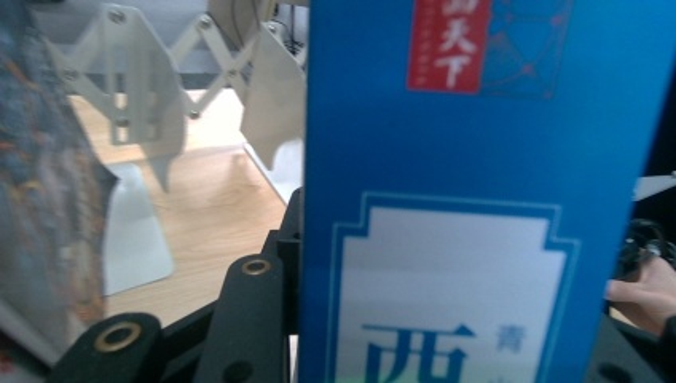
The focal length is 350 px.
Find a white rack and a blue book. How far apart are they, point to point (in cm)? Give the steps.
White rack: at (136, 136), depth ≈ 33.6 cm
Blue book: at (469, 192), depth ≈ 4.7 cm
Gap in the image plane ≈ 22.2 cm
Depth gap = 33.6 − 4.7 = 28.9 cm
Total distance = √(gap in the image plane² + depth gap²) = √(22.2² + 28.9²) = 36.4 cm
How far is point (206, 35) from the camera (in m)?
0.31
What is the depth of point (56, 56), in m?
0.25
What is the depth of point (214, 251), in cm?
32.1
